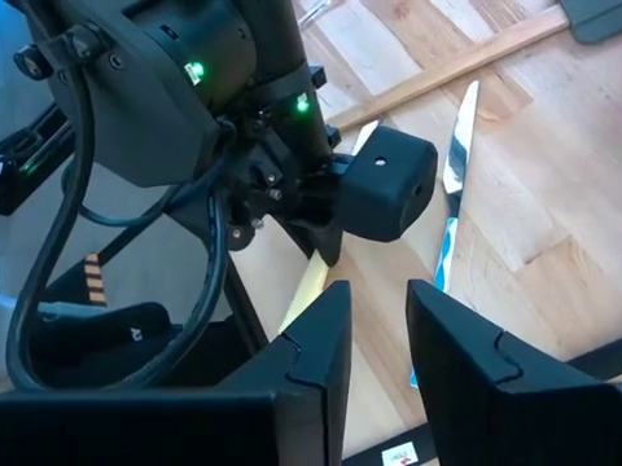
As for the spot at (478, 346) and the wooden stick @ (454, 71), the farther away is the wooden stick @ (454, 71).
For the spot at (385, 61) versus the spot at (25, 109), the deeper object is the spot at (25, 109).
The depth of the spot at (463, 221) is 29 cm.
Weighing the spot at (279, 188) against the spot at (18, 146) for camera distance, the nearer is the spot at (279, 188).
In this image, the depth of the spot at (538, 258) is roughly 26 cm.
The wooden stick @ (454, 71) lies at a distance from the spot at (463, 221) of about 12 cm.
